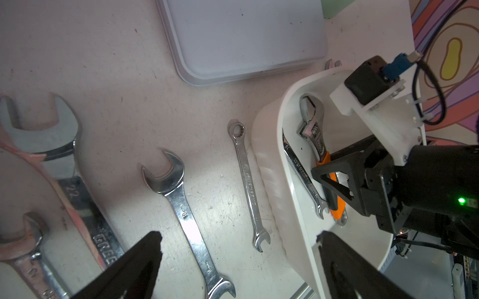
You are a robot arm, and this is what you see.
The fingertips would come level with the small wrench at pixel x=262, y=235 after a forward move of 0.076 meters.
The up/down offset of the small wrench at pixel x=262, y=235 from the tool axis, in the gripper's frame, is 0.095 meters down.
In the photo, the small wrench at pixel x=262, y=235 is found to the right of the gripper.
